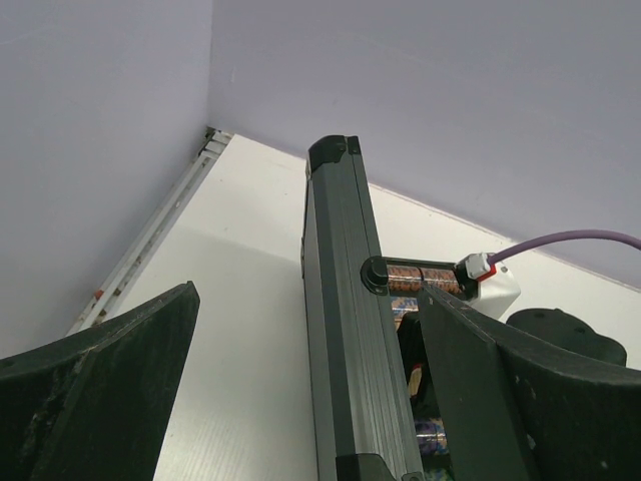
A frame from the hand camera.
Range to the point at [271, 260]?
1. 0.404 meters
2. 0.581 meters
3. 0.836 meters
2
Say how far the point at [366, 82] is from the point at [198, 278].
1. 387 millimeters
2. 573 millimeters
1
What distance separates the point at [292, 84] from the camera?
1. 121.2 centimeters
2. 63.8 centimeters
2
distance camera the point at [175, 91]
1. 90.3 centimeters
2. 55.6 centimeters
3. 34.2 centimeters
2
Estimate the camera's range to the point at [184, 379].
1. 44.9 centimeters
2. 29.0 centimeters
1
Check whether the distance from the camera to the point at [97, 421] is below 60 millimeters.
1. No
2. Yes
1
